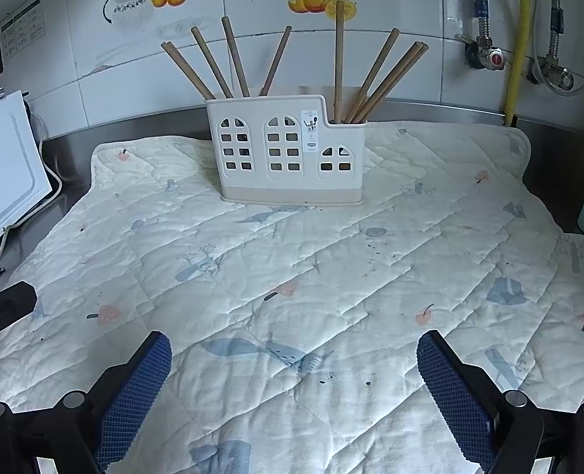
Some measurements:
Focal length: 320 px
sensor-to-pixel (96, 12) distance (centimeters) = 38.2
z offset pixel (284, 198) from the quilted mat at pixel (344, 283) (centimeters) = 12.2
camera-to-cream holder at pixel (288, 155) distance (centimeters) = 37.0
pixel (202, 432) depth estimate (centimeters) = 17.4
